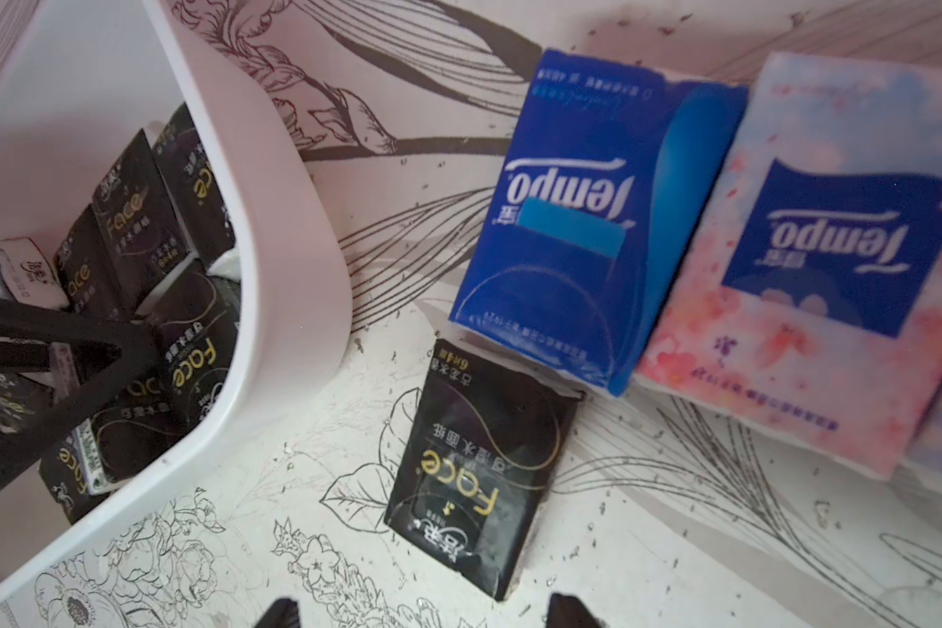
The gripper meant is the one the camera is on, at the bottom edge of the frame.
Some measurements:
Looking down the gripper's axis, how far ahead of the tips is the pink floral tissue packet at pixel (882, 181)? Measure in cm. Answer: roughly 3.8 centimeters
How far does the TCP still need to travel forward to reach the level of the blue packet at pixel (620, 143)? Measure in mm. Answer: roughly 63 millimeters
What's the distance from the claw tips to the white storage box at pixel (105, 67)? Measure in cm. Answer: roughly 23.5 centimeters
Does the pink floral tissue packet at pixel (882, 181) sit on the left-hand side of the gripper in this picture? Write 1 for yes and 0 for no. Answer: 0
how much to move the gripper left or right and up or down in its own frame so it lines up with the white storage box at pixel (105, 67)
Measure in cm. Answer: 13.6 centimeters left; 10.0 centimeters up
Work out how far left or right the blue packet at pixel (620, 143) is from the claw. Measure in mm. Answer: 47 millimeters right
